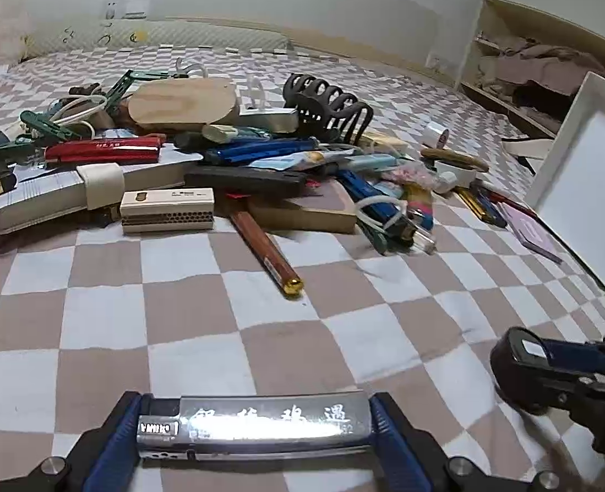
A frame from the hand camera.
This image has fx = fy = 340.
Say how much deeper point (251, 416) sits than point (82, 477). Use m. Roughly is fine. 0.05
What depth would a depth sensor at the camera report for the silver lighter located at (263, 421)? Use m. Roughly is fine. 0.10
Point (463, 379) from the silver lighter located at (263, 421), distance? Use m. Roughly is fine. 0.10
